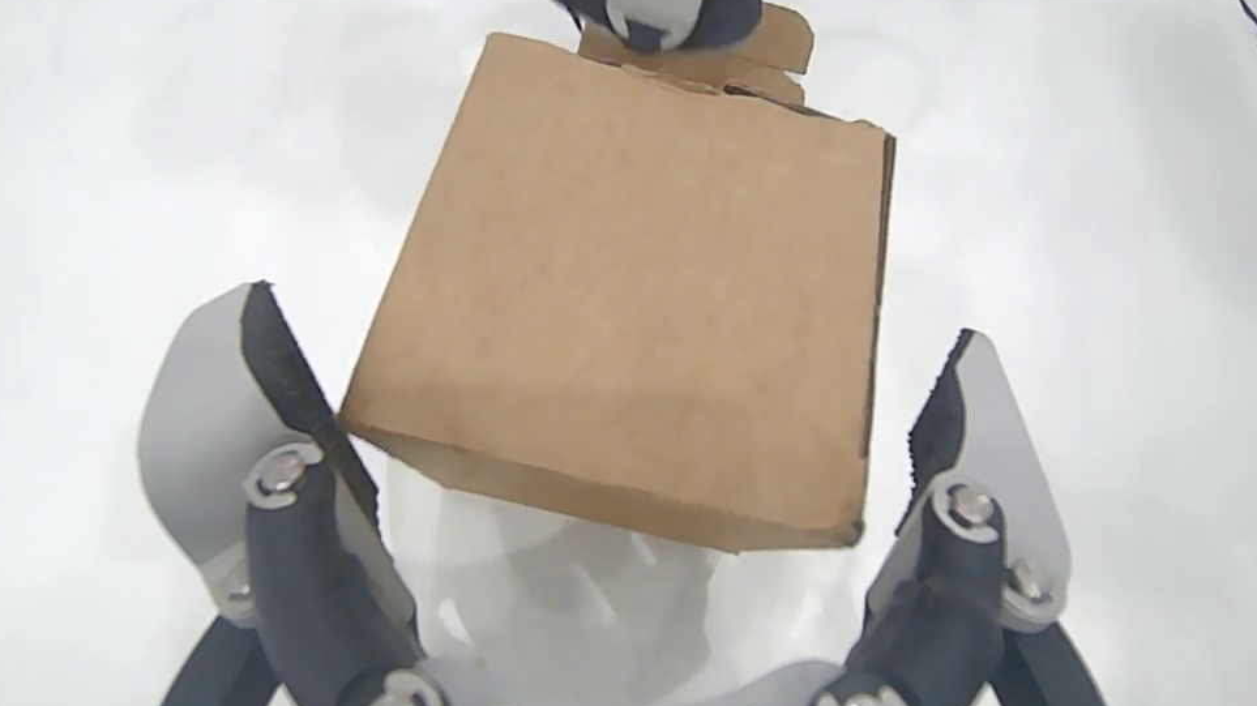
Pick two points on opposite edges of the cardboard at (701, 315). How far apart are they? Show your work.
Real span ≈ 7.9 cm
Opposite edges: (406, 243), (874, 358)
Span in the image = √((874 - 406)² + (358 - 243)²) = 482 px
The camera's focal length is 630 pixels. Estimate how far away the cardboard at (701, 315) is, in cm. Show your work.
Depth = focal length × real span / span in the image = 630 × 7.9 / 482 = 10.3 cm
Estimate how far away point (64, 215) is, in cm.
17.9
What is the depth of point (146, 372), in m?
0.164
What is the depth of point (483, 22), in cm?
22.2
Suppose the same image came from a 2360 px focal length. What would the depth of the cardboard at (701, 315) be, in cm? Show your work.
Depth = focal length × real span / span in the image = 2360 × 7.9 / 482 = 38.7 cm
